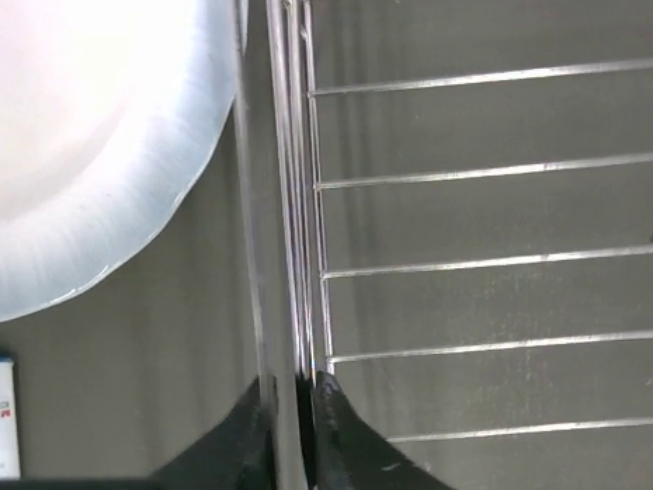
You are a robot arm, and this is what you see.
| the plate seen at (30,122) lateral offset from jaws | left by 94 millimeters |
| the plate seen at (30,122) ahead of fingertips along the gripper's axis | 93 millimeters |
